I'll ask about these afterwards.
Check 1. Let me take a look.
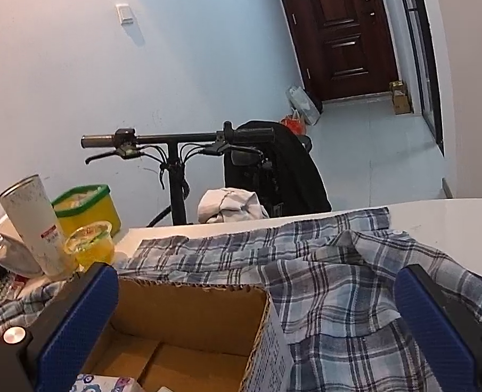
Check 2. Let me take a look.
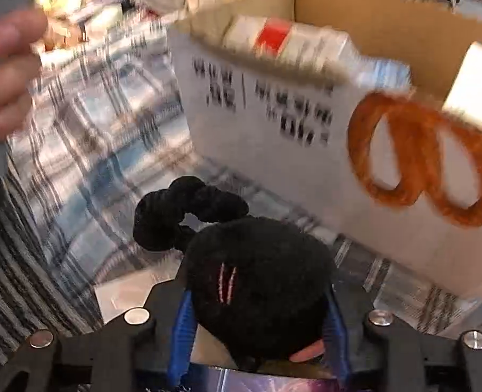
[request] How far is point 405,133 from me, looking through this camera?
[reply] 11.4 centimetres
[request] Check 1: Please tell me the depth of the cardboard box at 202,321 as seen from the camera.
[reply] 25.3 centimetres
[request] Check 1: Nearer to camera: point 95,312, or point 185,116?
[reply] point 95,312
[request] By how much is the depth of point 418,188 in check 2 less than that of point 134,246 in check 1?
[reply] 39.8 centimetres
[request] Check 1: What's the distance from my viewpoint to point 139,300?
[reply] 27.1 centimetres
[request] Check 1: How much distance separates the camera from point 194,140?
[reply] 78.2 centimetres
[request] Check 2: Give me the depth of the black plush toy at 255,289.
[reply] 9.4 centimetres
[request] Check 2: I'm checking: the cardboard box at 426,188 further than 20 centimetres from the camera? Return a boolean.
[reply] false
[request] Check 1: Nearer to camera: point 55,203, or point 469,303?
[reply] point 469,303
